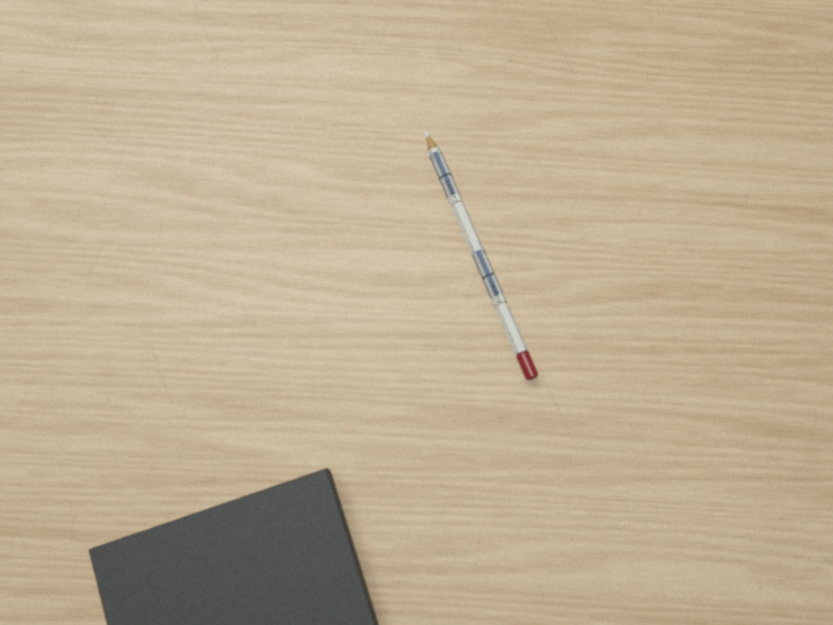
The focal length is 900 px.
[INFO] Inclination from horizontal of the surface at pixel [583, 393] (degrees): 0°
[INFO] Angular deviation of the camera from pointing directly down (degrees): 13°
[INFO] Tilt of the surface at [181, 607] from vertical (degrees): 90°
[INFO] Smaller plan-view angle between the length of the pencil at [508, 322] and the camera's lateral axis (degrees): 68°
